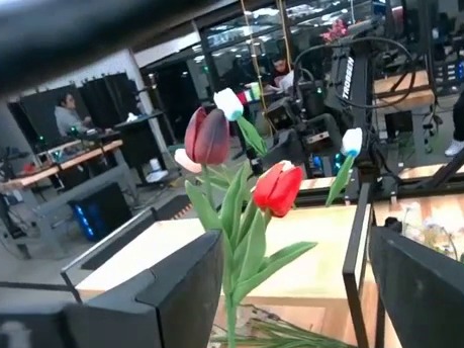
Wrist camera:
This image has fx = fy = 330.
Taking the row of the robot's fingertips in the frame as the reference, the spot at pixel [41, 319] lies below it.
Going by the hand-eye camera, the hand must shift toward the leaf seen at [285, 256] down.
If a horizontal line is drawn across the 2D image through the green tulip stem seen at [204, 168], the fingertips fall below it.
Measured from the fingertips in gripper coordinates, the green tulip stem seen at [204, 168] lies 2.5 inches to the left, 0.9 inches down and 6.1 inches forward.
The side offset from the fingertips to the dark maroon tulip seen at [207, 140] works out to 2.3 inches to the left.
